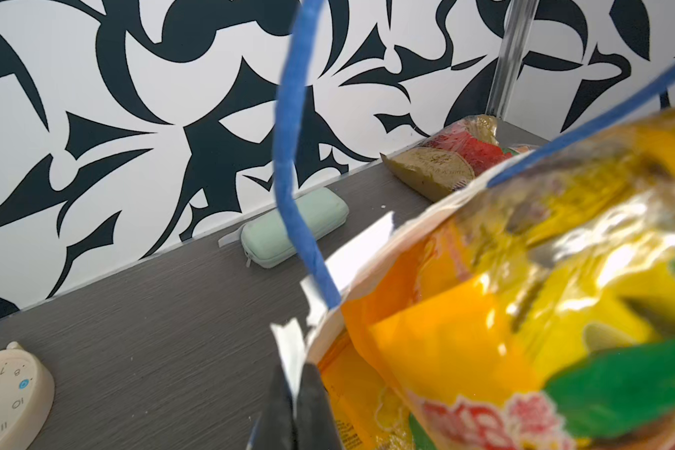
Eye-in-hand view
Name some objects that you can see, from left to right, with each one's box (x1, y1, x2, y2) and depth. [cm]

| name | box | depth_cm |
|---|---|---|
| mint green pencil case | [240, 188, 349, 268] | 51.2 |
| red brown food package | [381, 116, 519, 202] | 55.6 |

